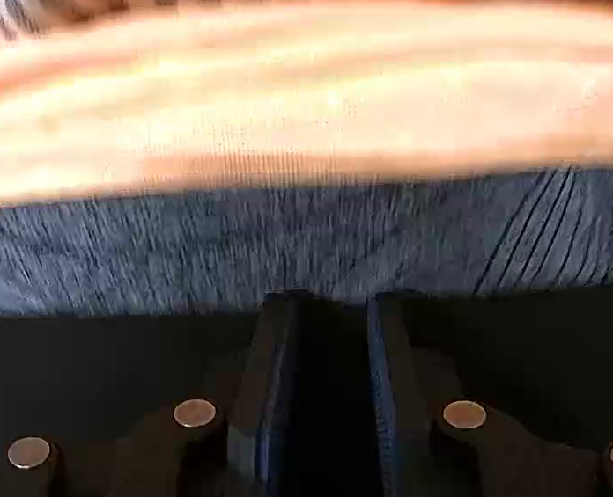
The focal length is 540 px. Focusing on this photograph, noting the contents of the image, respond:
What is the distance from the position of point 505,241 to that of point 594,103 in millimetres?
46

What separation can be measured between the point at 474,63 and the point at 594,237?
5.8 cm

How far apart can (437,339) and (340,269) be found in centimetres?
3.0

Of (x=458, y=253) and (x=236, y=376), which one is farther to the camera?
(x=458, y=253)

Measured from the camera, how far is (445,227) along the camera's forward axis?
0.14 m

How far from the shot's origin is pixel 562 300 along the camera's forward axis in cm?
13.4

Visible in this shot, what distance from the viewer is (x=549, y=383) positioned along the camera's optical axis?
129 millimetres

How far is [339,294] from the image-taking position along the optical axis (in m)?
0.14

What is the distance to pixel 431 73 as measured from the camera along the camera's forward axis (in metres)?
0.13

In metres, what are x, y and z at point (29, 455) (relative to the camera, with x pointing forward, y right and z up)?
(0.071, -0.042, -0.033)

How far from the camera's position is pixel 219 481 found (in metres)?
0.07

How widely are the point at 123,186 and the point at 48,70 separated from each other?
3.8 cm

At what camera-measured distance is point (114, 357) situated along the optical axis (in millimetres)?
139

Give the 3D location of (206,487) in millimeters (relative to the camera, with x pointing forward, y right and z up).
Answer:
(73, -15, -35)

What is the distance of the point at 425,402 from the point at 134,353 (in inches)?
3.34

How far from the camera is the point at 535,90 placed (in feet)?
0.42

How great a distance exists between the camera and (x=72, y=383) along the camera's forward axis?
0.452 feet

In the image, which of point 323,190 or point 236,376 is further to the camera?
point 323,190

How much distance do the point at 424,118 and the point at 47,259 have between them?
0.360ft

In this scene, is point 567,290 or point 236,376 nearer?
point 236,376

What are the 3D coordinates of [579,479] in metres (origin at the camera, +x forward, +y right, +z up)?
(0.068, 0.039, -0.036)
